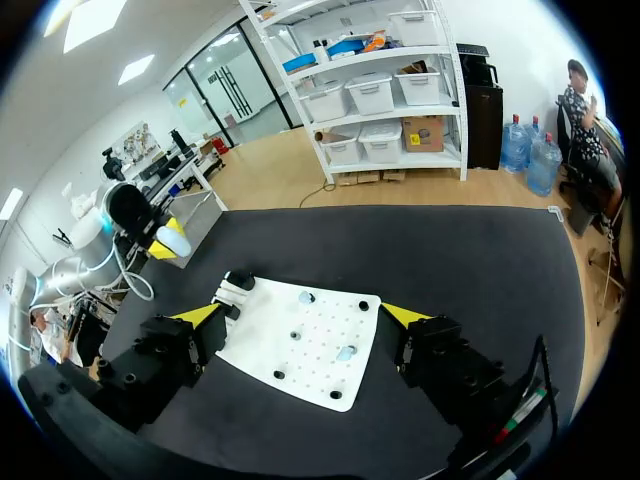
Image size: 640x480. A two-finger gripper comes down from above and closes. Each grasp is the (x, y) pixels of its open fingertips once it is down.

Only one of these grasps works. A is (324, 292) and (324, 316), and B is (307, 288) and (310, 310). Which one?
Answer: B

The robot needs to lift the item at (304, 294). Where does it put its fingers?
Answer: [[299, 313], [316, 285]]

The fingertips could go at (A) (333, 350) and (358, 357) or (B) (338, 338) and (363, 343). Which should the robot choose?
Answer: A

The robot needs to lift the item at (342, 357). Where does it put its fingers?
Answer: [[331, 347], [361, 360]]

